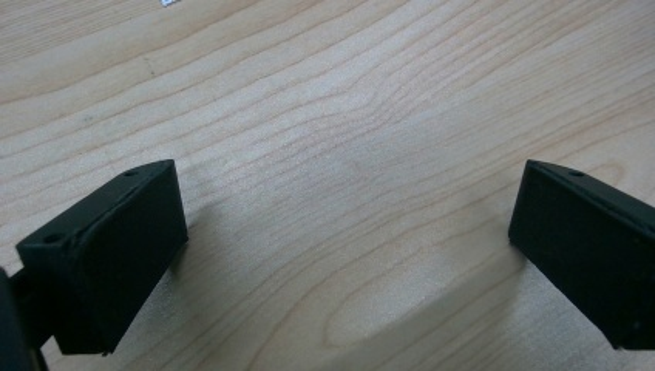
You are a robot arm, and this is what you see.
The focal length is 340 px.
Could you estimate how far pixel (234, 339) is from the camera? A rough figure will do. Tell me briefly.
87 millimetres or so.
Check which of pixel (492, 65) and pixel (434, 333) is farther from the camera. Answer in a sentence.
Pixel (492, 65), it's more distant.
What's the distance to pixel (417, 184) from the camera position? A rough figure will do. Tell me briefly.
Maybe 103 millimetres.
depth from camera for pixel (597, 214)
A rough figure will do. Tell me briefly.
Roughly 63 millimetres.
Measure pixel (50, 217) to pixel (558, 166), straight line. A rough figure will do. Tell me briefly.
Approximately 134 millimetres.
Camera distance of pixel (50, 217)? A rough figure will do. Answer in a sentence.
I'd say 94 millimetres.
